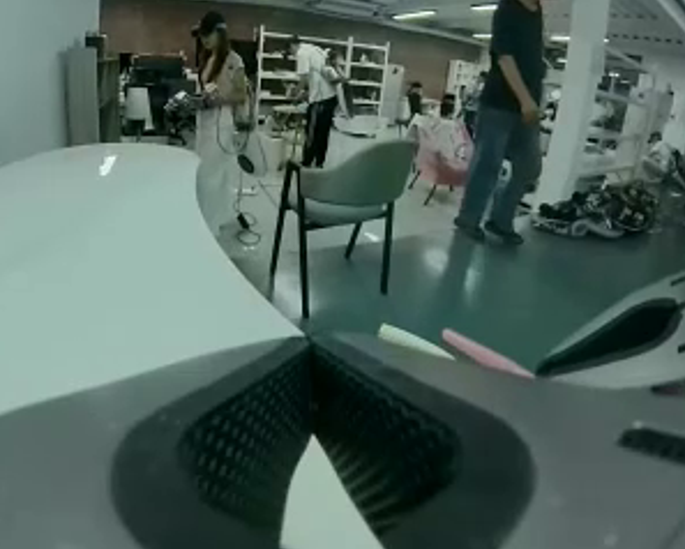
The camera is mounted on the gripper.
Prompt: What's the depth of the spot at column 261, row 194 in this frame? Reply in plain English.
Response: From where the picture was taken, the spot at column 261, row 194 is about 318.3 cm away.

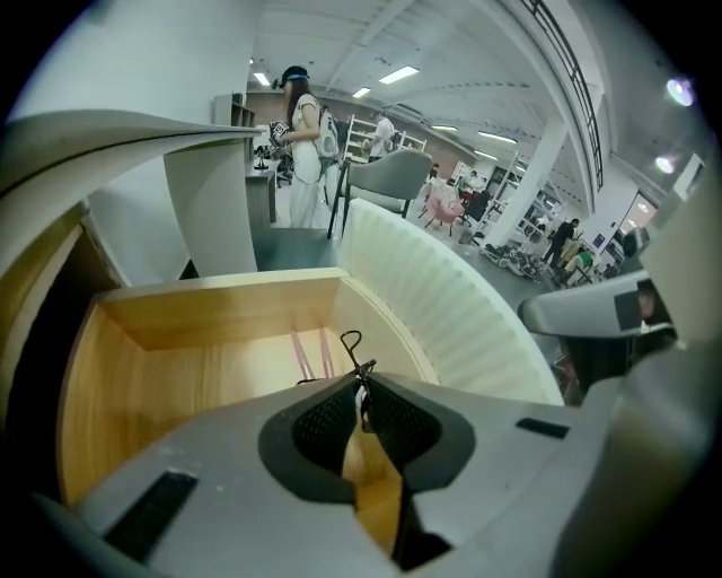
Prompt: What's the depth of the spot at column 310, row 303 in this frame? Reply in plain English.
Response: From where the picture was taken, the spot at column 310, row 303 is about 18.1 cm away.

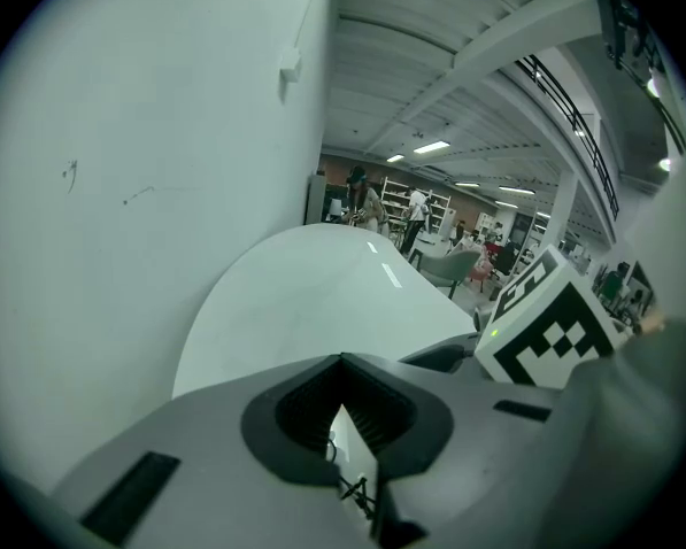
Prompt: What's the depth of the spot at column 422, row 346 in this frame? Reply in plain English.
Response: From where the picture was taken, the spot at column 422, row 346 is about 27.1 cm away.

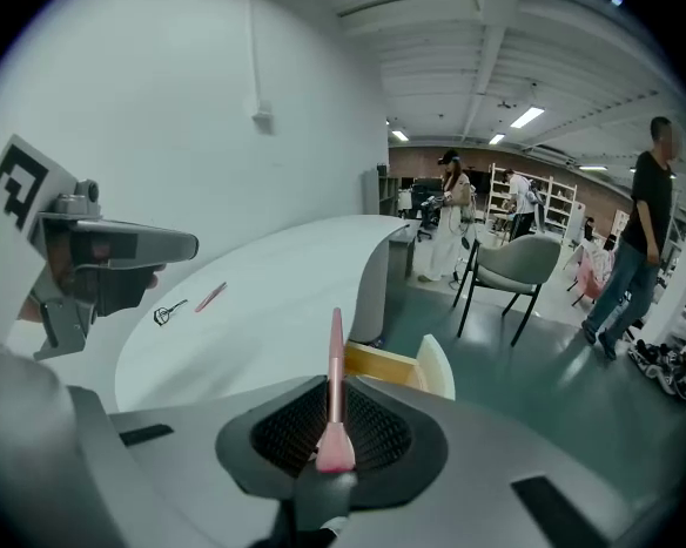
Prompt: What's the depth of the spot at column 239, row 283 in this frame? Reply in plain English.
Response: From where the picture was taken, the spot at column 239, row 283 is about 41.4 cm away.

